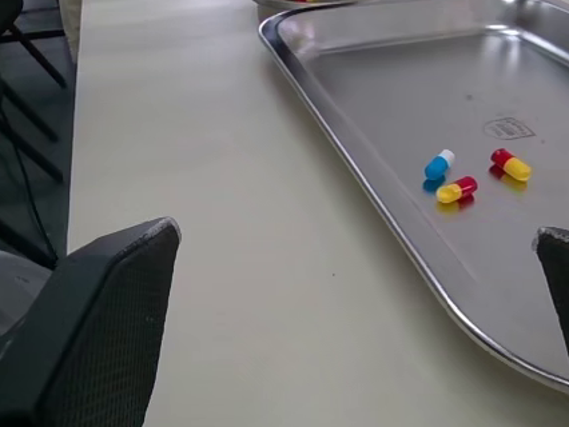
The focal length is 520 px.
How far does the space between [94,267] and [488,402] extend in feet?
0.36

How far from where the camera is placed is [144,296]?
8.4 centimetres

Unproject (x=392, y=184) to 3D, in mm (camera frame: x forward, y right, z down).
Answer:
(184, 38, -10)

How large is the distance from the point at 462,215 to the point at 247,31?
247mm

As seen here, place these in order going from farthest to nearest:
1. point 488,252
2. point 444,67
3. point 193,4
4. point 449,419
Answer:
point 193,4, point 444,67, point 488,252, point 449,419

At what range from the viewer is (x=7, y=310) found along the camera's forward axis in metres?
0.35

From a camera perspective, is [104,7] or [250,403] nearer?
[250,403]

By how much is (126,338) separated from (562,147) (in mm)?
226

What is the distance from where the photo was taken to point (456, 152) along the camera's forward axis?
0.774 ft

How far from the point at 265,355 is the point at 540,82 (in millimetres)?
238

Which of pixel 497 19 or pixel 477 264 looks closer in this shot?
pixel 477 264

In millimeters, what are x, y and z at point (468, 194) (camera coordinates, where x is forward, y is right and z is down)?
(206, 74, -8)

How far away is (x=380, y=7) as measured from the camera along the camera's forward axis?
34.3cm

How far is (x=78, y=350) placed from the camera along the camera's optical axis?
62mm

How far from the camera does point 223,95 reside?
0.981 ft

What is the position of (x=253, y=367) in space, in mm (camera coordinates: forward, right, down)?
(150, -9, 44)

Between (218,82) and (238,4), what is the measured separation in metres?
0.16

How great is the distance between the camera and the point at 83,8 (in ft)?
1.50

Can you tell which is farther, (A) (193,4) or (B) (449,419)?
(A) (193,4)

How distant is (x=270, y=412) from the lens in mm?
138

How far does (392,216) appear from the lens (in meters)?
0.17

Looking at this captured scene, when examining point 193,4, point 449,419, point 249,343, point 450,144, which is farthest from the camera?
point 193,4

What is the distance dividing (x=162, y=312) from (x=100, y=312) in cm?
2.6
